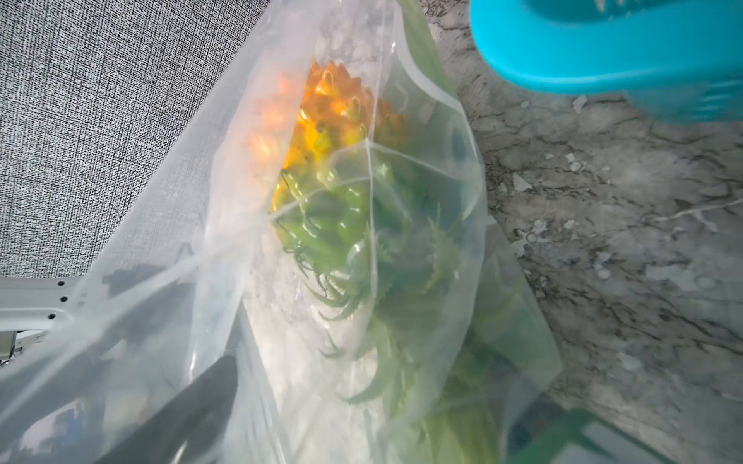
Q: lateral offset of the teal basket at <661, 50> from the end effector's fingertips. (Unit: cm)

5.2 centimetres right to line up with the teal basket at <661, 50>.

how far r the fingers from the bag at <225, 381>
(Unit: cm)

The bag at <225, 381> is 4.8 centimetres away.

